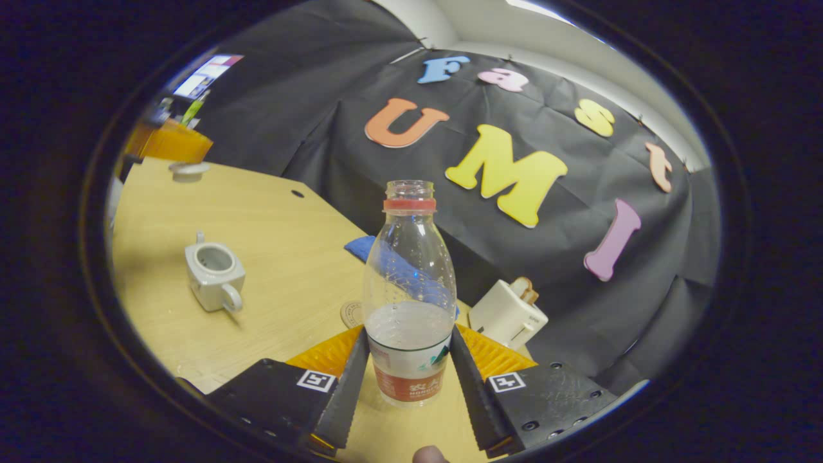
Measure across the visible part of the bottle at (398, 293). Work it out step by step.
True size ≈ 5.5 cm
Edges: (363, 293), (456, 293)
Size in the image = 456 - 363 = 93 px
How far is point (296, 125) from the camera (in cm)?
80.1
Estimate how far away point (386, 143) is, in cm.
80.7
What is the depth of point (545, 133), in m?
0.605
